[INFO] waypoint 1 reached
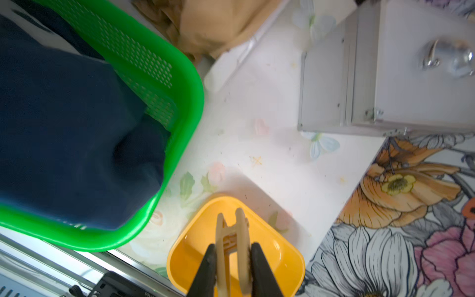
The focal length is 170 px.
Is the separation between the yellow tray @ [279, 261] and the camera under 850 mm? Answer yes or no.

yes

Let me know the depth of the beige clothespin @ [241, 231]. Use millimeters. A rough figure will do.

104

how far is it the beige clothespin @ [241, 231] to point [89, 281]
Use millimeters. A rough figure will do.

364

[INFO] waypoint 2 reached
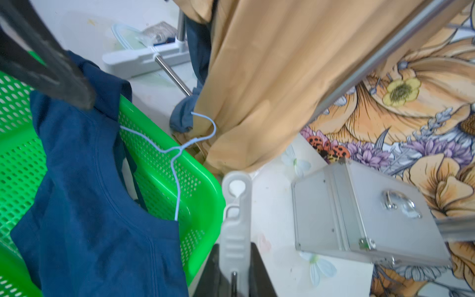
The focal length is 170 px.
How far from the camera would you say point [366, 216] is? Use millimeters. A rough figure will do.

285

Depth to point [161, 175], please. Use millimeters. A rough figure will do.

319

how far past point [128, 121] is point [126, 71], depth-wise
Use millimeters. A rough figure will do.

116

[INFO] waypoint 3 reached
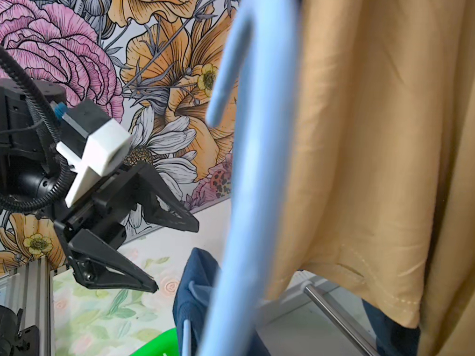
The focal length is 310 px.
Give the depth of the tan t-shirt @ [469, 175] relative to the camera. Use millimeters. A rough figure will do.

177

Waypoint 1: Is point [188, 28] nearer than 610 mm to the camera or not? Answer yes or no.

yes

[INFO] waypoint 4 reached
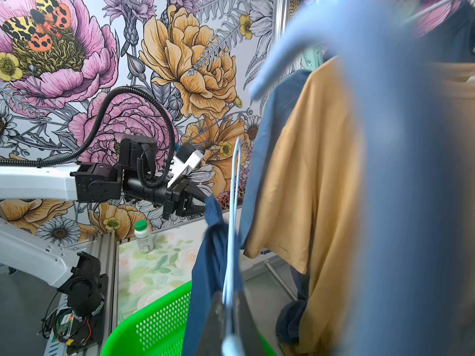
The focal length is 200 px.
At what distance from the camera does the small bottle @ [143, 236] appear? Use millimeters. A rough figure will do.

642

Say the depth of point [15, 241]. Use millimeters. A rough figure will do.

365

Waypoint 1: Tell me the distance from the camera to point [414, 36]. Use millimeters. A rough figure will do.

228

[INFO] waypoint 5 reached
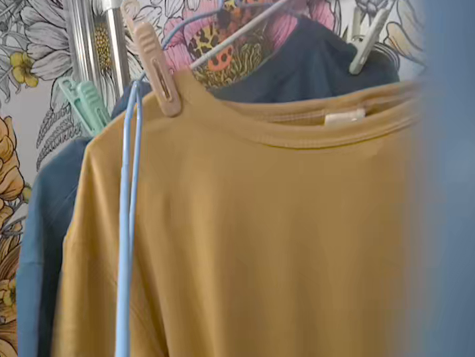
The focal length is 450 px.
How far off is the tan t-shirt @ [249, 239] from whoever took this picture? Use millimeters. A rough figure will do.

297

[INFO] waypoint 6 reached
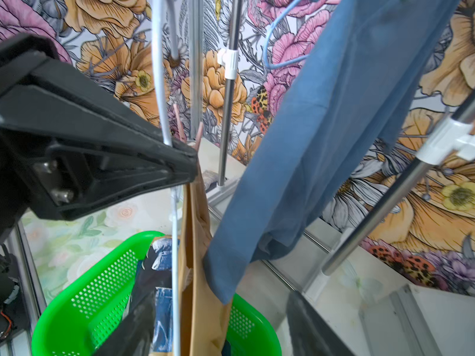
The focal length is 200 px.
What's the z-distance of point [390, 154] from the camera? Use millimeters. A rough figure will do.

502

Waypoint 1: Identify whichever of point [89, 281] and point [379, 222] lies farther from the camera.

point [379, 222]

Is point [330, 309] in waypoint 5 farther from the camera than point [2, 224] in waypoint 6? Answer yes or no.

yes

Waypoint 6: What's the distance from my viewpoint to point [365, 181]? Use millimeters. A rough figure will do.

560

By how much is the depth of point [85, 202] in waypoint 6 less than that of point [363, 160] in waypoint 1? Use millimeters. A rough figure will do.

319

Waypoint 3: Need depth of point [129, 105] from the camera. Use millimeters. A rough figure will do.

670

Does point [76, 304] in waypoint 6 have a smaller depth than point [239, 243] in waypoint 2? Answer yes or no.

no

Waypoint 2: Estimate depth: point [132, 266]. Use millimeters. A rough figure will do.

190

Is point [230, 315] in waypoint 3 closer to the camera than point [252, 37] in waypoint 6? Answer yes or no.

yes

